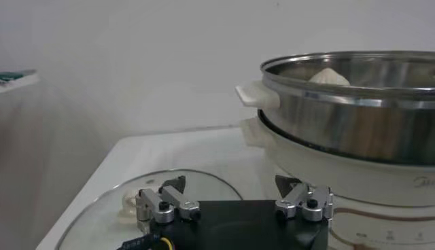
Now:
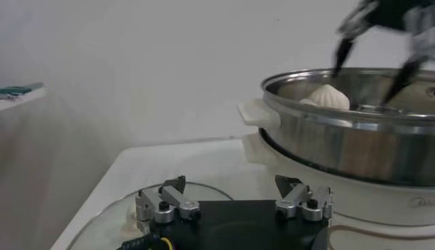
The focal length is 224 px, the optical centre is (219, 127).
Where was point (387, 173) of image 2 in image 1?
[390, 152]
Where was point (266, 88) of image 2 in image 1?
[266, 70]
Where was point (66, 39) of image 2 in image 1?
[58, 24]
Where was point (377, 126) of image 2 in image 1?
[380, 101]
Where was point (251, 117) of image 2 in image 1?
[249, 97]
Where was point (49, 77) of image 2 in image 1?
[42, 65]
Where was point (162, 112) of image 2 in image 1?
[160, 100]
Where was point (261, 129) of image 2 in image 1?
[260, 112]
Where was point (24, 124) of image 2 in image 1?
[18, 113]
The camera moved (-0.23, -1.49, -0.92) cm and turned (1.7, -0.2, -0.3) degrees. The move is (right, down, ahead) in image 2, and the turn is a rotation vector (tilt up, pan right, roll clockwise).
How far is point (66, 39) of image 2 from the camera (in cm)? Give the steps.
In image 1: (58, 24)
Lens distortion: small
Corrected for the turn = (58, 24) rotated by (-1.7, 0.2, 0.3) degrees = (62, 31)
Shift in y = 31 - 39 = -8 px, too small to triangulate
Depth by eye ≈ 56.2 cm
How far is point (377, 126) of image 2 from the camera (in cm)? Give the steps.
In image 1: (380, 101)
Lens distortion: small
Corrected for the turn = (380, 101) rotated by (-1.7, 0.2, 0.3) degrees = (381, 109)
Shift in y = 109 - 126 = -17 px
Pixels from centre = 109 - 127 = -18 px
Depth = (focal length × move down - pixels from centre × move ahead) / shift = (224 × (-1.49) - (-18) × (-0.92)) / (-17) = (-333.76 - 16.56) / (-17) = -350.32 / (-17) = 20.6 cm
